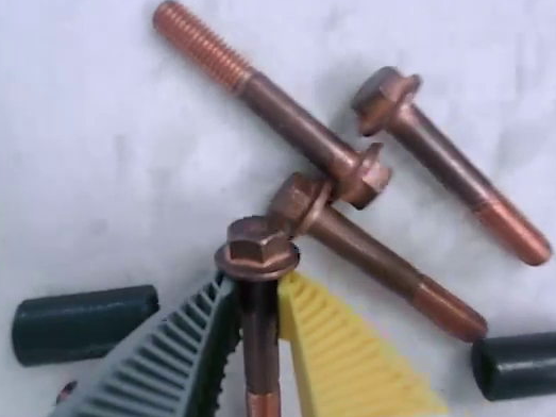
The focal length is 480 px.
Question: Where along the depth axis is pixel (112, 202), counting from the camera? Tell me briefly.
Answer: 14.1 centimeters.

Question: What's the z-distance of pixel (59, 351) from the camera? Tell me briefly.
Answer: Pixel (59, 351) sits about 12.9 centimeters away.

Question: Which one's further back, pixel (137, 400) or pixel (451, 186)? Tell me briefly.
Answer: Pixel (451, 186) is farther.

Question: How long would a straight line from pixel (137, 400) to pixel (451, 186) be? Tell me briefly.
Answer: Close to 10.3 centimeters.

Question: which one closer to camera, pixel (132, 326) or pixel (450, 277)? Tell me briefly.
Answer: Pixel (132, 326) is in front.

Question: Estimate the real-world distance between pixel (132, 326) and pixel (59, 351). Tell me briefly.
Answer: About 2.0 centimeters, straight-line.

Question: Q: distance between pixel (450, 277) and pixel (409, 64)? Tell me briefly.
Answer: That's roughly 6.7 centimeters.

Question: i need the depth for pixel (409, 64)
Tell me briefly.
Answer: Estimated at 14.7 centimeters.

